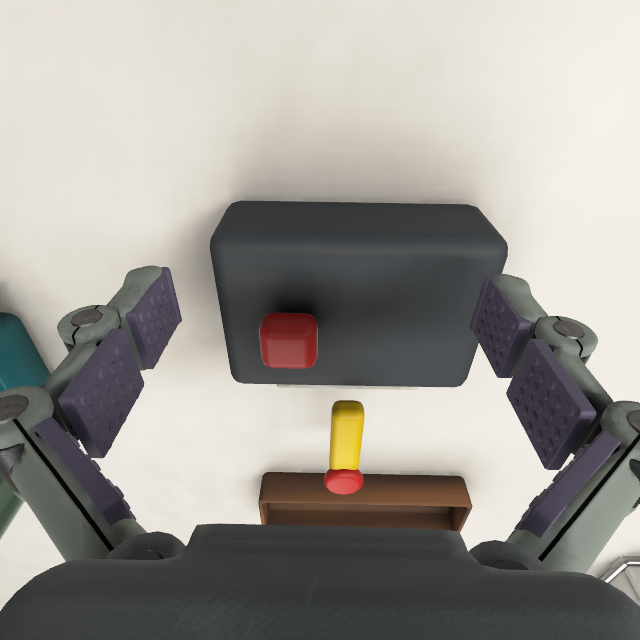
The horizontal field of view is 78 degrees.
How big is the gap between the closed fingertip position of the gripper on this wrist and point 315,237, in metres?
0.036

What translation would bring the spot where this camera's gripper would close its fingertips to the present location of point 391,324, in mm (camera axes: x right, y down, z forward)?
(32, 11, 46)

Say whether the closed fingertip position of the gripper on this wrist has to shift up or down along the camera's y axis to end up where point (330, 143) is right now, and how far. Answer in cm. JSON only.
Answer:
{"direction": "up", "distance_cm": 7.5}

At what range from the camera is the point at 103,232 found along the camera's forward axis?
21.3cm

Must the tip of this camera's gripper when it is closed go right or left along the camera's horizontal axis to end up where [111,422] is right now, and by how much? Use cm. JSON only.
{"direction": "left", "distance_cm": 5.6}

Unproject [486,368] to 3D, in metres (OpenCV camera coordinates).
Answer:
(0.115, 0.033, 0.270)

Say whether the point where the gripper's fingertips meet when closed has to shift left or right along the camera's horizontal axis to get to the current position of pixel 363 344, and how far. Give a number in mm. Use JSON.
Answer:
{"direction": "right", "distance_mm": 19}

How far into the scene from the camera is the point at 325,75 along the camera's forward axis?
0.169 metres

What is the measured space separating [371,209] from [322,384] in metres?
0.094

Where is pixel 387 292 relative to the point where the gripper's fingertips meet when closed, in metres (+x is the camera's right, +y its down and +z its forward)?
(0.028, -0.004, 0.035)

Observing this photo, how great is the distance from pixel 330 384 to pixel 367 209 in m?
0.093

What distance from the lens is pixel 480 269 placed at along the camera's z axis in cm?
16.8

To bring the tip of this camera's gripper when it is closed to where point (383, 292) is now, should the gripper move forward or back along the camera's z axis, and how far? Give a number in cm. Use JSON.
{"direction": "forward", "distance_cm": 3.5}

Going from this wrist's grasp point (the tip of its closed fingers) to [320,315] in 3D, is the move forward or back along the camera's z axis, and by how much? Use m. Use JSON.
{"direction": "forward", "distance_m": 0.043}

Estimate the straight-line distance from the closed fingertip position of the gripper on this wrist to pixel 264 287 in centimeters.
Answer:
4.4

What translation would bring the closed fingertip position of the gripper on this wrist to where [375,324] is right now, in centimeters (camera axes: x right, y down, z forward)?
(2.4, 1.1, 4.6)

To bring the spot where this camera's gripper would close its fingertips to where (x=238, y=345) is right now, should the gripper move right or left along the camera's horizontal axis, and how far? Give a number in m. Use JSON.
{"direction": "left", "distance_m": 0.043}

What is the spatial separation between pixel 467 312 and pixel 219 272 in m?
0.114

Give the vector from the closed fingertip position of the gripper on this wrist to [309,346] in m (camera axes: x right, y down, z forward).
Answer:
(-0.007, 0.020, 0.030)

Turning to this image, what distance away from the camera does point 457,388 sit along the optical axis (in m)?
0.282
